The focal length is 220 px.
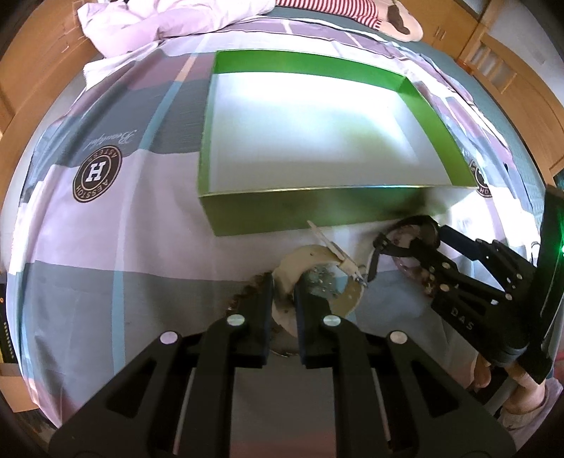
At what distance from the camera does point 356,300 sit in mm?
139

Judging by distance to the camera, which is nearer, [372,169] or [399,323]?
[399,323]

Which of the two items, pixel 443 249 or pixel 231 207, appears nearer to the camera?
pixel 231 207

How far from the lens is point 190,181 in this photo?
0.196 metres

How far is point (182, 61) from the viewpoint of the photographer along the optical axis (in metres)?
0.280

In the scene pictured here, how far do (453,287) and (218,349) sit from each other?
144mm

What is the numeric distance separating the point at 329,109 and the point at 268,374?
1.028 feet

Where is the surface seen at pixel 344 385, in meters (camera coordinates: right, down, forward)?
(0.017, 0.043, 0.047)

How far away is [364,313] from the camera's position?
0.175 metres

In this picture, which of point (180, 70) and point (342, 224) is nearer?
point (342, 224)

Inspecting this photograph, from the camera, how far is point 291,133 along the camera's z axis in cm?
23.5

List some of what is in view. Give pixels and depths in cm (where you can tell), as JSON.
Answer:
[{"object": "cream watch band", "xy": [300, 259]}, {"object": "green box", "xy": [317, 210], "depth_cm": 16.0}]

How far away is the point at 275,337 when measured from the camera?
0.521 ft

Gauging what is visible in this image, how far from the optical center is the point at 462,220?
0.235 m

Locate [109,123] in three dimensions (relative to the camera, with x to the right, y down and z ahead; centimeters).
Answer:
(-24.6, -14.7, 20.9)

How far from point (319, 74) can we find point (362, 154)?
12.4cm

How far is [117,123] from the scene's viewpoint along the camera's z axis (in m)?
0.211

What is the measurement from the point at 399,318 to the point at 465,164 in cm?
18.9
